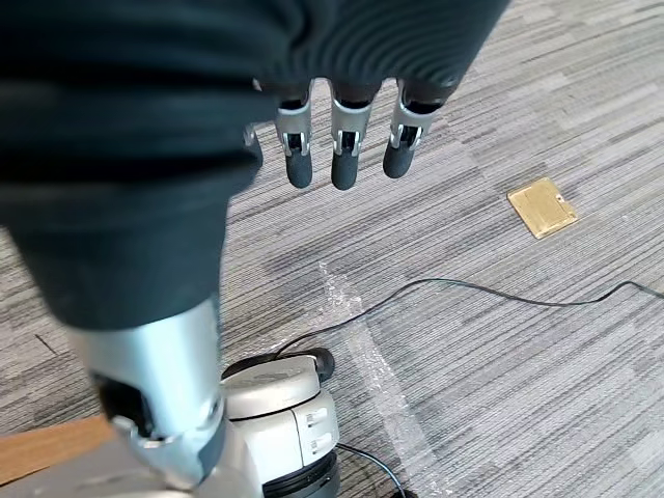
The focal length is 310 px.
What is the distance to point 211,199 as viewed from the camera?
0.105 metres

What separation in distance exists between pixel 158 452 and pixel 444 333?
597 mm

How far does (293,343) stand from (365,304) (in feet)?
0.567

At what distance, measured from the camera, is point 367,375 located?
0.625m

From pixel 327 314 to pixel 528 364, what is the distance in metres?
0.428

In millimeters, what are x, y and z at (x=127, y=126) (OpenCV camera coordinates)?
(-53, -36, 84)

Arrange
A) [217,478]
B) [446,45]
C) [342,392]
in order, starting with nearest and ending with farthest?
[446,45] < [217,478] < [342,392]

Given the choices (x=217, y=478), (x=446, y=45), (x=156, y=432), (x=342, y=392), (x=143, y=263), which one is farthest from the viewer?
(x=342, y=392)

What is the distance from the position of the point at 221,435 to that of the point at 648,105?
1338 millimetres

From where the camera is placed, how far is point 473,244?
2.356 feet

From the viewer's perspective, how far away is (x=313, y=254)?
689 millimetres

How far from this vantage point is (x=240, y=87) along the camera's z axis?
0.068m

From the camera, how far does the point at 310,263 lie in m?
0.683

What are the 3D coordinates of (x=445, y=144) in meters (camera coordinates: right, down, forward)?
(0.308, -0.295, 0.791)

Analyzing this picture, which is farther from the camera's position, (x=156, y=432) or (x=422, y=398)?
(x=422, y=398)

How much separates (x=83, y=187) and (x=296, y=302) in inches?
22.87

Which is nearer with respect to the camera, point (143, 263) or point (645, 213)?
point (143, 263)

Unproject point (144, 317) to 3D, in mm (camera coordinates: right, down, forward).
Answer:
(-70, 22, 123)

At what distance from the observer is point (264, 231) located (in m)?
0.694

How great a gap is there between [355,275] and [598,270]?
1.850 feet

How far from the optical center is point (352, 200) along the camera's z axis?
72.9cm

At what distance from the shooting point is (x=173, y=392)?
0.488 ft

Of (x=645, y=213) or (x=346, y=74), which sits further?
(x=645, y=213)
